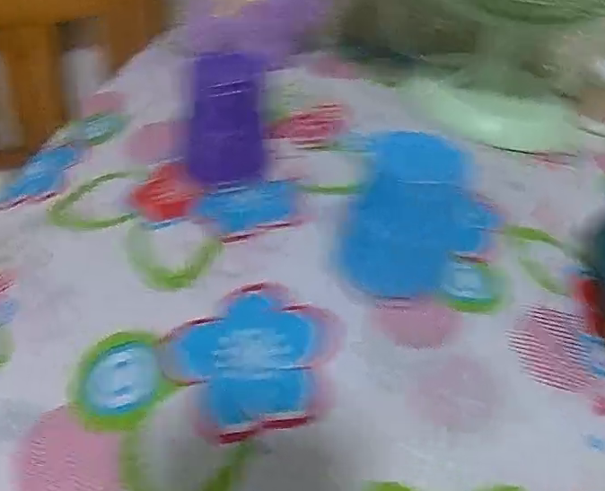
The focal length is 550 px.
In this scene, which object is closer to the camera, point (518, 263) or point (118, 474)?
point (118, 474)

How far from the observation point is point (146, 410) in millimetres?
247

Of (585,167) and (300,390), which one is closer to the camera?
(300,390)

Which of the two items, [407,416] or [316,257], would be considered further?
[316,257]

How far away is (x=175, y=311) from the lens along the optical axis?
29.3 cm

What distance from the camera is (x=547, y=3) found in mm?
346

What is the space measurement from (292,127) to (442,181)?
0.206m

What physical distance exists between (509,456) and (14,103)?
2.385 ft

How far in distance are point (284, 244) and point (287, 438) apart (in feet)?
0.429

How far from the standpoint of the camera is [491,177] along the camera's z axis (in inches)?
16.41

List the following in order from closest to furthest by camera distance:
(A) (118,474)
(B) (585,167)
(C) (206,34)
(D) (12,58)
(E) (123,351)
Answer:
1. (A) (118,474)
2. (E) (123,351)
3. (B) (585,167)
4. (C) (206,34)
5. (D) (12,58)

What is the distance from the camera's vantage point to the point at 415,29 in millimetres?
577

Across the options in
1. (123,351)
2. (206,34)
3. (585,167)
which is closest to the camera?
(123,351)

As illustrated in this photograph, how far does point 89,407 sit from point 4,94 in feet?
1.971

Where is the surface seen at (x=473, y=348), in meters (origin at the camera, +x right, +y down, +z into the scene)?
(0.093, 0.055, 0.286)

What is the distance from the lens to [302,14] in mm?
499

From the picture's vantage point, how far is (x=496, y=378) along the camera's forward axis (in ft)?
0.890

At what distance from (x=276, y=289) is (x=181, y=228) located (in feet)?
0.262

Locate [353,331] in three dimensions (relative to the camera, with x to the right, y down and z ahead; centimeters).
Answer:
(2.7, 4.6, 28.9)

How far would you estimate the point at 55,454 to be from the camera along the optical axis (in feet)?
0.744

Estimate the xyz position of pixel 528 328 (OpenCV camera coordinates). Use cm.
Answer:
(13.1, 4.6, 30.0)

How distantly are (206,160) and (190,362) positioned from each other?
14.2cm

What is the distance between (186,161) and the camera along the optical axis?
36.4 cm
